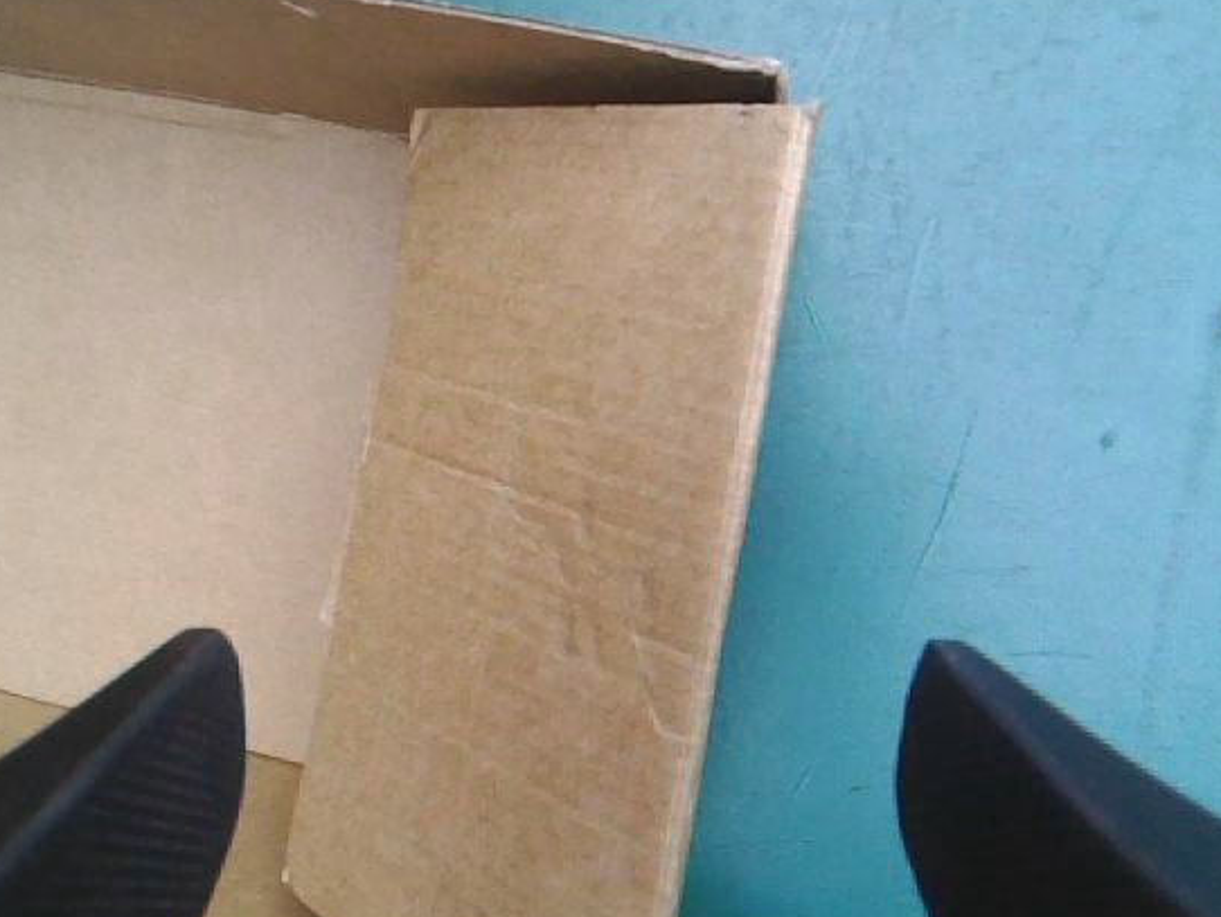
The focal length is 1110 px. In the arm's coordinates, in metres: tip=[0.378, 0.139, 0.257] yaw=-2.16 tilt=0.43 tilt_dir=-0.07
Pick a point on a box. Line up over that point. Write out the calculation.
Box: at (140, 185)
Going straight down, the gripper lands at: (650, 620)
Offset right in the image ≈ -0.161 m
Offset up in the image ≈ 0.097 m
Image right, in the arm's axes = (cos(yaw), sin(yaw)) = (cos(-2.16), sin(-2.16)) = (-0.556, -0.831)
Image up, in the arm's axes = (-sin(yaw), cos(yaw)) = (0.831, -0.556)
Move = offset right · image right + offset up · image up = -0.161 · (-0.556, -0.831) + 0.097 · (0.831, -0.556) = (0.170, 0.080) m
Goal = tip + move = (0.378, 0.139) + (0.170, 0.080) = (0.548, 0.219) m
Distance to move = √(0.170² + 0.080²) = 0.188 m
Lined up before the move (within 0.02 m)? 0.188 ≥ 0.02, so no
